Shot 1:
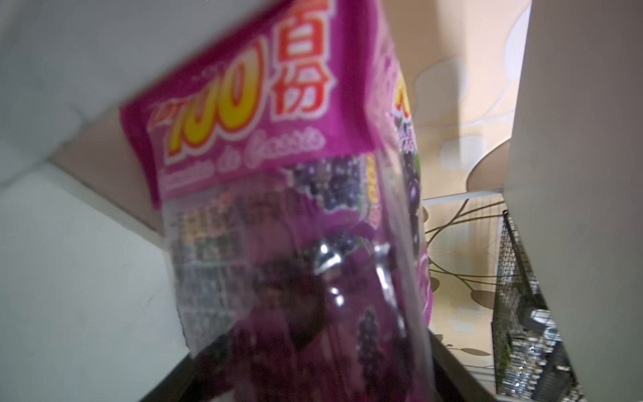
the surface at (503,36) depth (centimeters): 24.9
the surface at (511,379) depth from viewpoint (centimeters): 39.7
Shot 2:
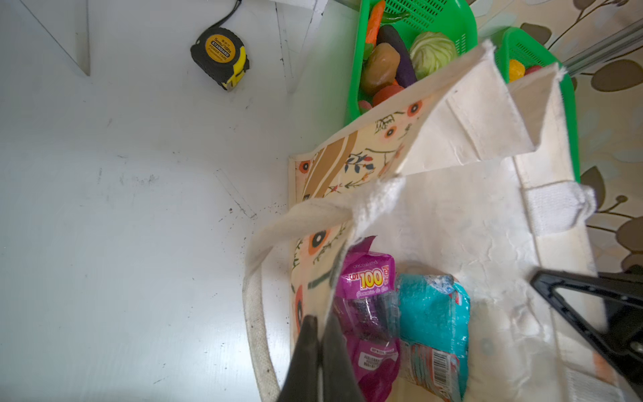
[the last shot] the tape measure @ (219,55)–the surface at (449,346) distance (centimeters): 46.1
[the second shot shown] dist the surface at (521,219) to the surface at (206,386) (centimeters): 40.1
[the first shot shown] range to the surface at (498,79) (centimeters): 27.3
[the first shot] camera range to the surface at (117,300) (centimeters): 18.3
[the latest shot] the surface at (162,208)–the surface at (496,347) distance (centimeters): 42.2
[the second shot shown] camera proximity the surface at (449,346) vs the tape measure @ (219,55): surface at (449,346)
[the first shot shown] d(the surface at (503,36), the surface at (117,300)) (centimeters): 45.0
